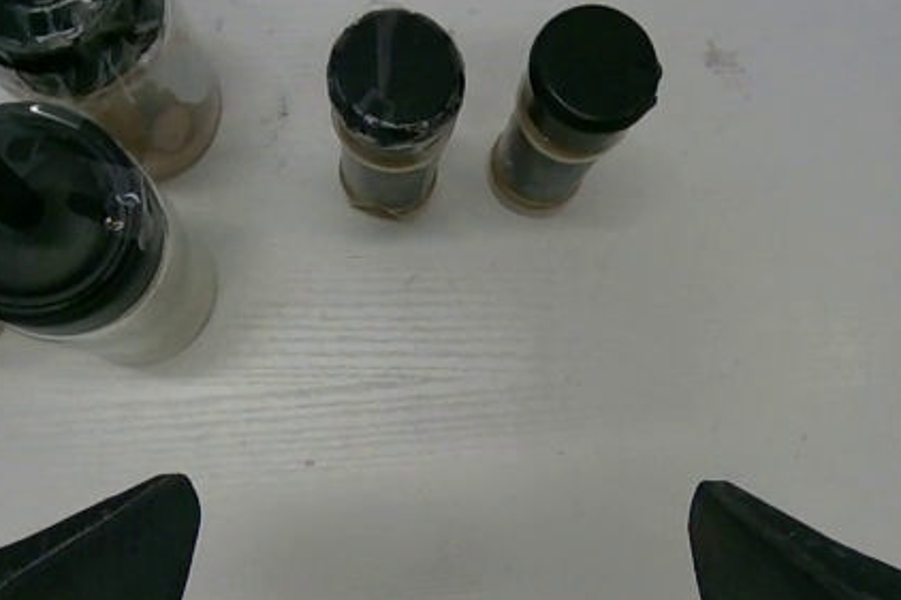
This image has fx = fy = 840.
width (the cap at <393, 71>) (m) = 0.040
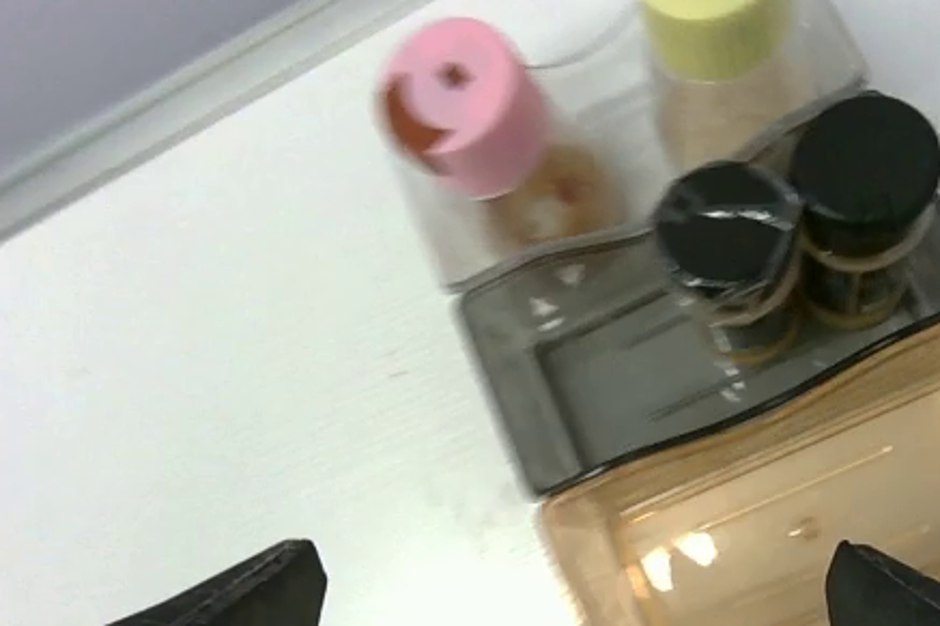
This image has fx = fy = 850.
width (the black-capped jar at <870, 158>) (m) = 0.033
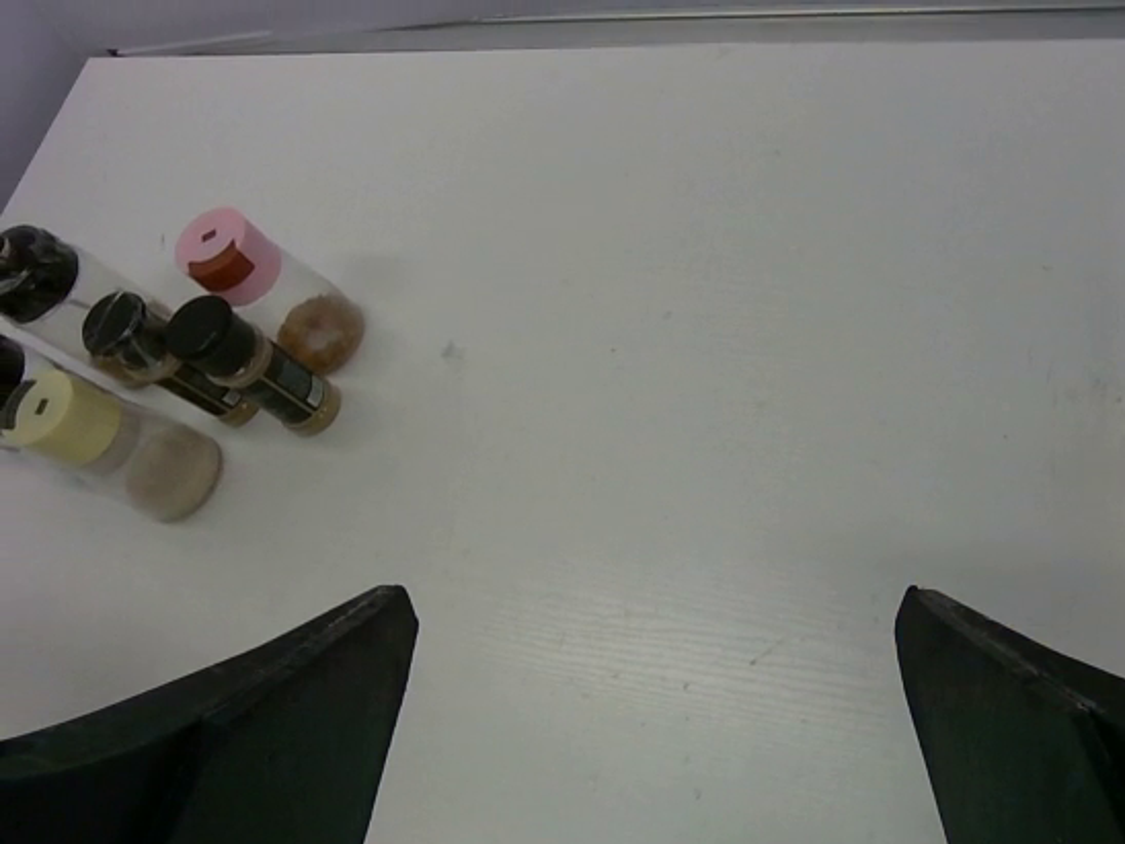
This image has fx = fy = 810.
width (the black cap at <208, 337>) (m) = 0.046
